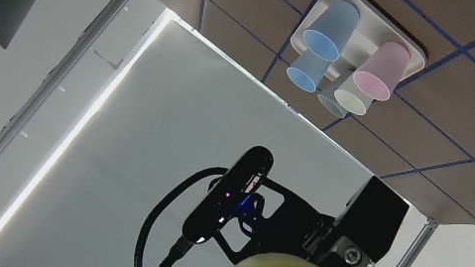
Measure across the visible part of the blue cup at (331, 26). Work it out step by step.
Real span ~ 6.6 cm
Edges: (320, 15), (347, 42)
Span in pixels = sqrt((347 - 320)**2 + (42 - 15)**2) = 38 px
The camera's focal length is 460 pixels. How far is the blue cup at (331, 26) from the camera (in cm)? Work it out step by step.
Distance from the camera = focal length * real span / span in pixels = 460 * 6.6 / 38 = 79.9 cm
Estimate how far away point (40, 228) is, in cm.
240.3
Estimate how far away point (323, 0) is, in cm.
84.7
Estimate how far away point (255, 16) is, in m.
1.08
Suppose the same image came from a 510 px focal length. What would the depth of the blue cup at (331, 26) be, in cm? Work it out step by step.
Distance from the camera = focal length * real span / span in pixels = 510 * 6.6 / 38 = 88.6 cm
